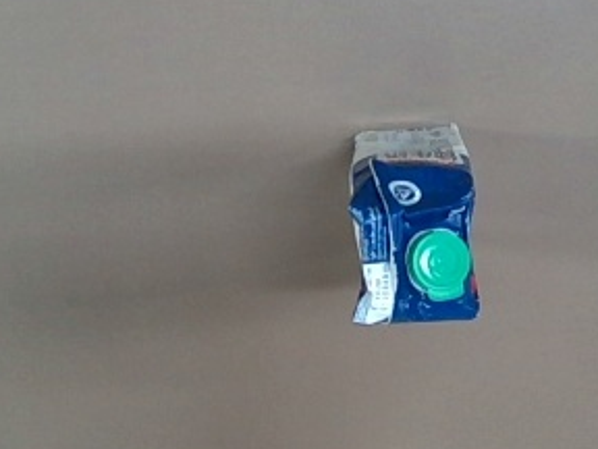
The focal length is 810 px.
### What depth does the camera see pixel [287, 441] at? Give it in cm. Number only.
66.4

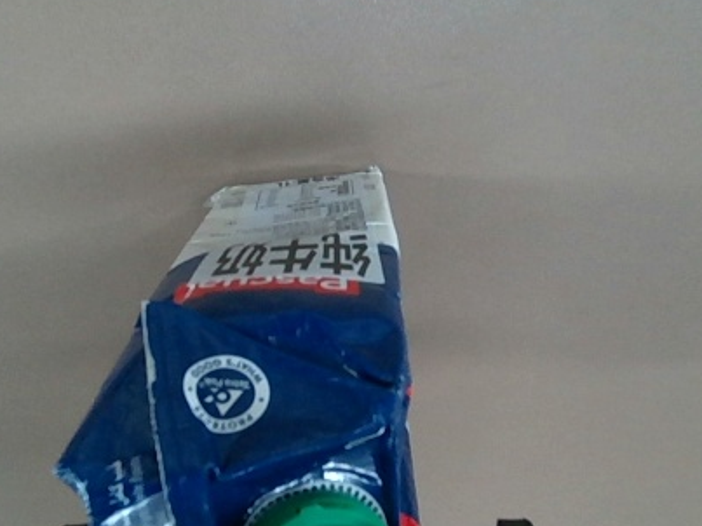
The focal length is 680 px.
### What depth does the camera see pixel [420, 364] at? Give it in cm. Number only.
33.2

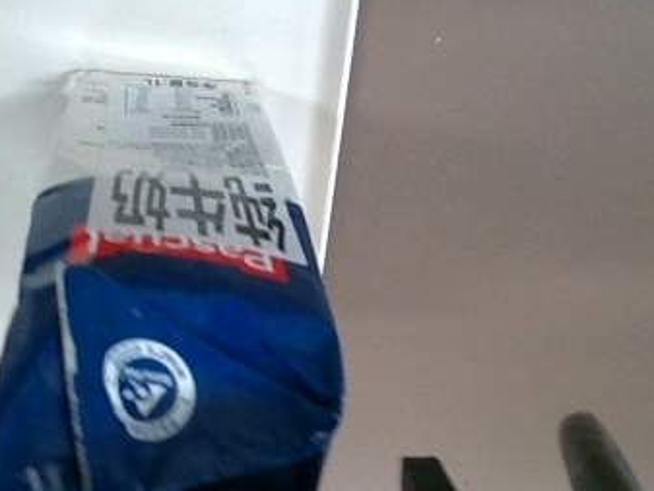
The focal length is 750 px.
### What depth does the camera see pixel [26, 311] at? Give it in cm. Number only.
12.3

